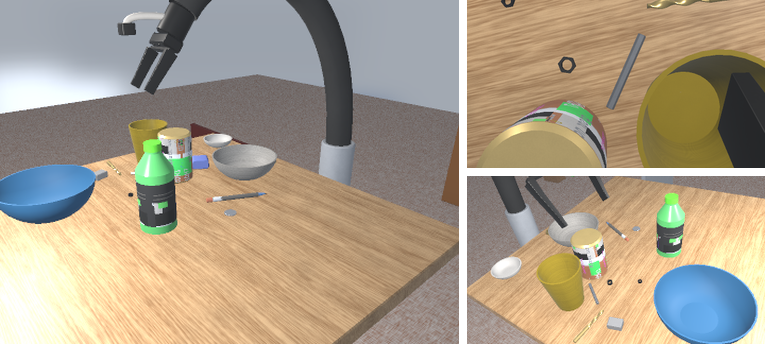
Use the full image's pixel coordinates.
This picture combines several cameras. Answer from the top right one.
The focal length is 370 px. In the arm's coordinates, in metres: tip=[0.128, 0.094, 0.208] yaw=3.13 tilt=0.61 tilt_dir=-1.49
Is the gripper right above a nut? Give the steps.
Nut: at (562, 68)
Where the gripper would land if lowered vertically: (589, 72)
Offset right in the picture ≈ -0.022 m
Offset up in the picture ≈ 0.003 m
Picture right, in the arm's axes = (cos(yaw), sin(yaw)) = (cos(3.13), sin(3.13)) = (-1.000, 0.012)
Picture up, in the arm's axes = (-sin(yaw), cos(yaw)) = (-0.012, -1.000)
Move = offset right × picture right + offset up × picture up = -0.022 × (-1.000, 0.012) + 0.003 × (-0.012, -1.000) = (0.022, -0.003) m
Goal = tip + move = (0.128, 0.094) + (0.022, -0.003) = (0.150, 0.091) m
Distance to move = √(0.022² + (-0.003)²) = 0.022 m
Lined up (within 0.02 m)? 0.022 ≥ 0.02, so no
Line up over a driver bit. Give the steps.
Driver bit: at (625, 71)
Where the gripper would land if lowered vertically: (589, 72)
Offset right in the picture ≈ 0.029 m
Offset up in the picture ≈ 0.000 m
Picture right, in the arm's axes = (cos(yaw), sin(yaw)) = (cos(3.13), sin(3.13)) = (-1.000, 0.012)
Picture up, in the arm's axes = (-sin(yaw), cos(yaw)) = (-0.012, -1.000)
Move = offset right × picture right + offset up × picture up = 0.029 × (-1.000, 0.012) + 0.000 × (-0.012, -1.000) = (-0.029, 0.000) m
Goal = tip + move = (0.128, 0.094) + (-0.029, 0.000) = (0.099, 0.094) m
Distance to move = √((-0.029)² + 0.000²) = 0.029 m
Lined up already (within 0.02 m)? 0.029 ≥ 0.02, so no
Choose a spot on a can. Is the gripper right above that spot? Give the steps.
Can: at (546, 160)
Where the gripper would land if lowered vertically: (589, 72)
Offset right in the picture ≈ -0.020 m
Offset up in the picture ≈ -0.042 m
Picture right, in the arm's axes = (cos(yaw), sin(yaw)) = (cos(3.13), sin(3.13)) = (-1.000, 0.012)
Picture up, in the arm's axes = (-sin(yaw), cos(yaw)) = (-0.012, -1.000)
Move = offset right × picture right + offset up × picture up = -0.020 × (-1.000, 0.012) + (-0.042) × (-0.012, -1.000) = (0.021, 0.042) m
Goal = tip + move = (0.128, 0.094) + (0.021, 0.042) = (0.149, 0.136) m
Distance to move = √(0.021² + 0.042²) = 0.047 m
Lined up (within 0.02 m)? 0.047 ≥ 0.02, so no
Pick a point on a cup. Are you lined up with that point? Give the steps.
Cup: at (692, 123)
Where the gripper would land if lowered vertically: (589, 72)
Offset right in the picture ≈ 0.083 m
Offset up in the picture ≈ -0.043 m
Picture right, in the arm's axes = (cos(yaw), sin(yaw)) = (cos(3.13), sin(3.13)) = (-1.000, 0.012)
Picture up, in the arm's axes = (-sin(yaw), cos(yaw)) = (-0.012, -1.000)
Move = offset right × picture right + offset up × picture up = 0.083 × (-1.000, 0.012) + (-0.043) × (-0.012, -1.000) = (-0.082, 0.044) m
Goal = tip + move = (0.128, 0.094) + (-0.082, 0.044) = (0.046, 0.138) m
Distance to move = √((-0.082)² + 0.044²) = 0.093 m
Lined up (within 0.02 m)? 0.093 ≥ 0.02, so no
